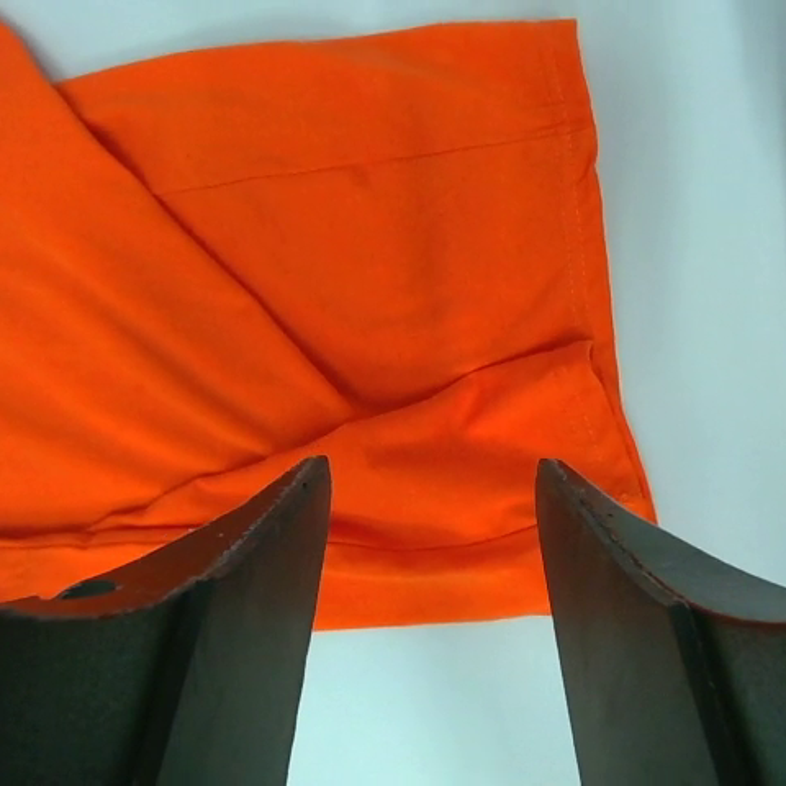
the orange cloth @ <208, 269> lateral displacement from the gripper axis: 0.105 metres left
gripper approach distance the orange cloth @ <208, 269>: 0.152 metres
